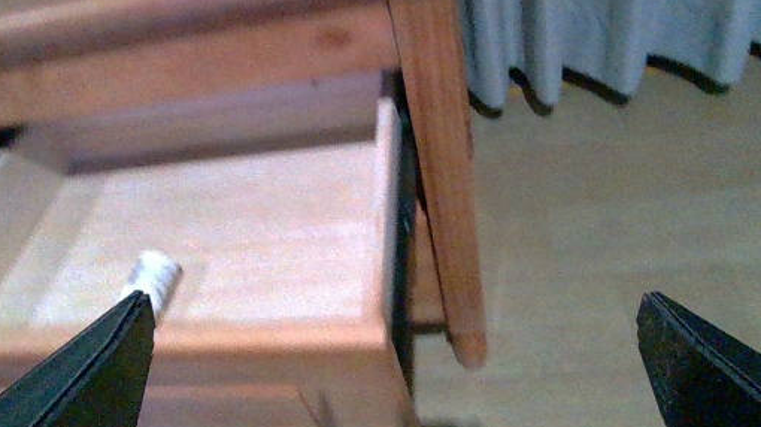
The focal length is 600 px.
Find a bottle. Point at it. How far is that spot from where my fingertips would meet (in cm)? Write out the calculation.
Where the fingertips would meet: at (390, 315), depth ≈ 10.0 cm
Bottle: at (152, 275), depth ≈ 43.7 cm
Ahead = object depth − fingertip depth = 43.7 − 10.0 = 33.7 cm
Right of the fingertips ≈ -14.8 cm
Down from the fingertips ≈ 4.6 cm
Distance = √(ahead² + right² + down²) = √(33.7² + (-14.8)² + 4.6²) = 37.1 cm
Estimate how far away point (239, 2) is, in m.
0.37
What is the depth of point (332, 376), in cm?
29.7
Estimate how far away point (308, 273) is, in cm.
43.9
